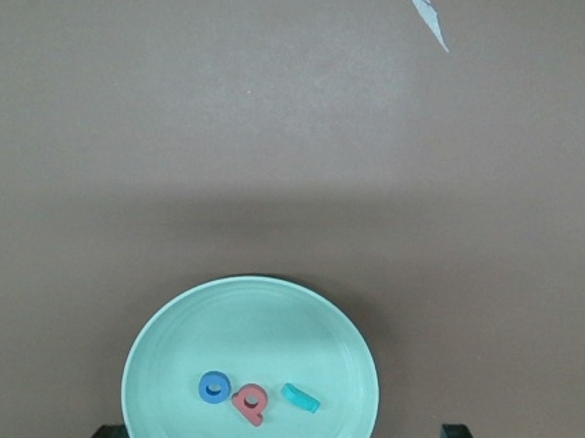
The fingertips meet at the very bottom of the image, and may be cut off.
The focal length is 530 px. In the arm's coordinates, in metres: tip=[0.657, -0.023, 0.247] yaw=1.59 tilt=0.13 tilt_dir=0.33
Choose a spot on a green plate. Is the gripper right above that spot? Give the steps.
Green plate: pixel (265, 332)
Spot straight below the gripper: (292, 247)
Error right in the picture ~ -0.023 m
Error up in the picture ~ -0.067 m
Picture right, in the arm's axes = (cos(yaw), sin(yaw)) = (cos(1.59), sin(1.59)) = (-0.019, 1.000)
Picture up, in the arm's axes = (-sin(yaw), cos(yaw)) = (-1.000, -0.019)
Move = error right * picture right + error up * picture up = -0.023 * (-0.019, 1.000) + (-0.067) * (-1.000, -0.019) = (0.067, -0.022) m
Target = tip + move = (0.657, -0.023) + (0.067, -0.022) = (0.724, -0.045) m
Distance to move = sqrt(0.067**2 + (-0.022)**2) = 0.071 m
Lined up (within 0.02 m)? 0.071 >= 0.02, so no
